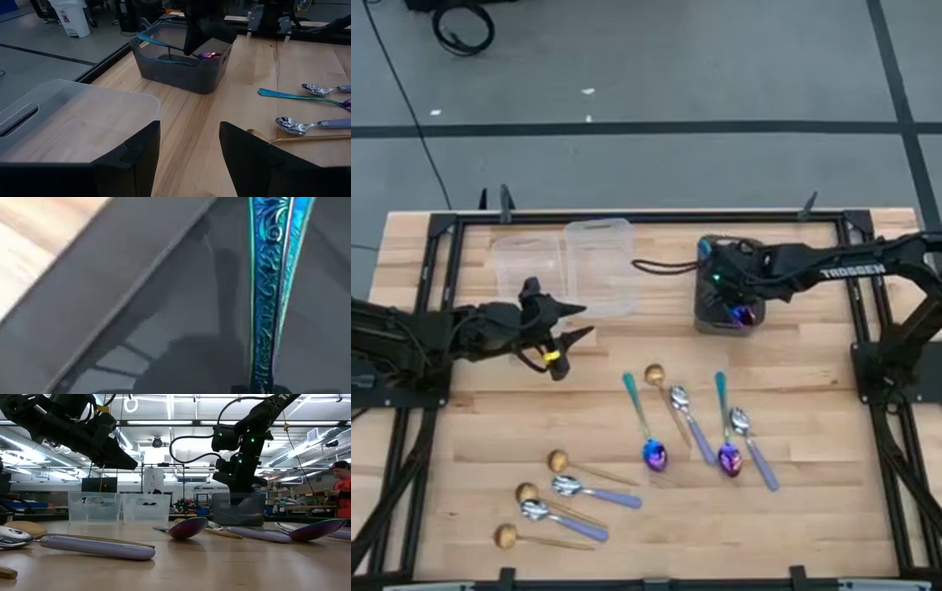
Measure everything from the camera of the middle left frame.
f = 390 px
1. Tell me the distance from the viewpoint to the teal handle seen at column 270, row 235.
3.7 inches.
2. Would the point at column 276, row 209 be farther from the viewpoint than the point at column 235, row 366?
No.
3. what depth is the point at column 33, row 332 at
6.7 inches.
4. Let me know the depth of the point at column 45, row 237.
6.9 inches.
